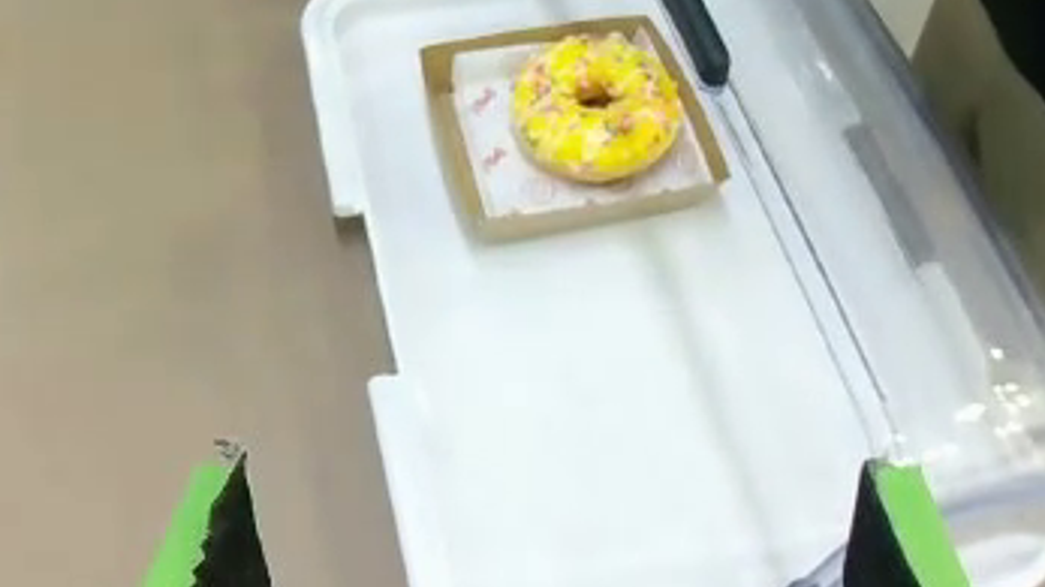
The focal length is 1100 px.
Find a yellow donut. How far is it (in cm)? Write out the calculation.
Position in the image: (594, 106)
Opposite edges: (513, 108), (682, 108)
Apparent size = 682 − 513 = 169 px
Physical size ≈ 9.3 cm
Depth = focal length × physical size / apparent size = 1100 × 9.3 / 169 = 60.5 cm
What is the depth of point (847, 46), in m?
0.433
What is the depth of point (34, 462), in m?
0.493
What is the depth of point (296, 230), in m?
0.581
